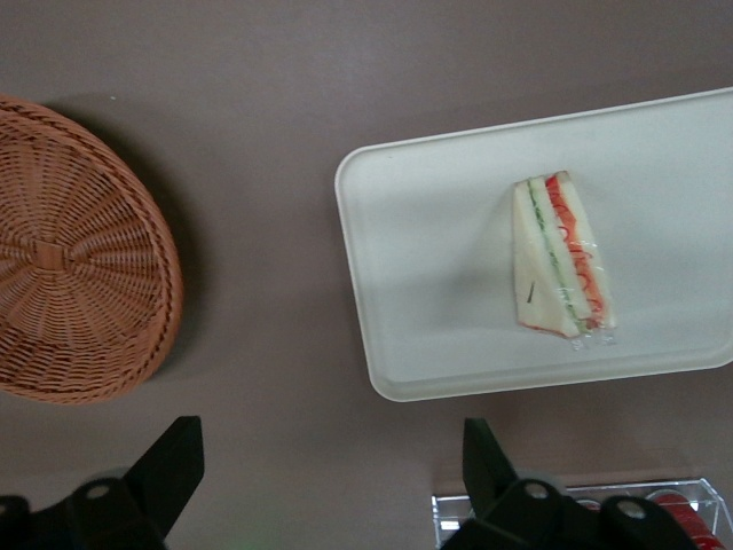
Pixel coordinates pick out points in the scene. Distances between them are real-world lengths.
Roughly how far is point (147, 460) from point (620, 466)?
1.769 feet

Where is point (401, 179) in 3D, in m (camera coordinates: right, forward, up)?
(0.029, 0.403, 0.092)

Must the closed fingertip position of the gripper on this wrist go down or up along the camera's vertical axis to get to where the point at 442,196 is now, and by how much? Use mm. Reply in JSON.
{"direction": "up", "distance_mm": 130}

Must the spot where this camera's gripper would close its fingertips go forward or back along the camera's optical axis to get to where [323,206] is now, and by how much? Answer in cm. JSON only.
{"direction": "forward", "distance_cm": 25.3}

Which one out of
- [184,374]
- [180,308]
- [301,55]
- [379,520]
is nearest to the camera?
[301,55]

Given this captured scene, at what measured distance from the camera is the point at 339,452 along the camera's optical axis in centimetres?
51.6

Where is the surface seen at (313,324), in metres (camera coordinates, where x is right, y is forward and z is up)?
(-0.058, 0.460, -0.045)

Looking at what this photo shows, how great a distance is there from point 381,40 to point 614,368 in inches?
15.27

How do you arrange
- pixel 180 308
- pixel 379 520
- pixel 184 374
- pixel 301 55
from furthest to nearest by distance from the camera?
pixel 379 520 > pixel 184 374 > pixel 180 308 > pixel 301 55

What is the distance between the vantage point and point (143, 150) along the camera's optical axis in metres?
0.408

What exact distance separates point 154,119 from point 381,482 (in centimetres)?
45.8

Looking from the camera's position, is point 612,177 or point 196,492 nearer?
point 612,177

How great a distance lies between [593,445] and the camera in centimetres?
49.2

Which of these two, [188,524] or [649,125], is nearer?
[649,125]

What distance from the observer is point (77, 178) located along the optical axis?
40.6 cm

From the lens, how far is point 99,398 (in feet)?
1.457

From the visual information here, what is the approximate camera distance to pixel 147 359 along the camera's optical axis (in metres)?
0.423

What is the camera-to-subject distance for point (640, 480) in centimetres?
50.5

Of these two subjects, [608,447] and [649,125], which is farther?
[608,447]

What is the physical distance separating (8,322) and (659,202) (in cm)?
65.9

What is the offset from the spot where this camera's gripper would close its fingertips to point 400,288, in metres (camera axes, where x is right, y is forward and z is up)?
(0.042, 0.277, 0.045)

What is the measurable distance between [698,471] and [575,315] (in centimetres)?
32.3

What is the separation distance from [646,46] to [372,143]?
0.233 metres

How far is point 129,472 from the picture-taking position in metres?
0.113

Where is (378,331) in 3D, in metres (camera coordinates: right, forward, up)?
(0.009, 0.458, -0.052)

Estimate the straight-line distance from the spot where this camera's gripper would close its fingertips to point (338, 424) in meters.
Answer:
0.357

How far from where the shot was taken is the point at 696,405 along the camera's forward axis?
18.36 inches
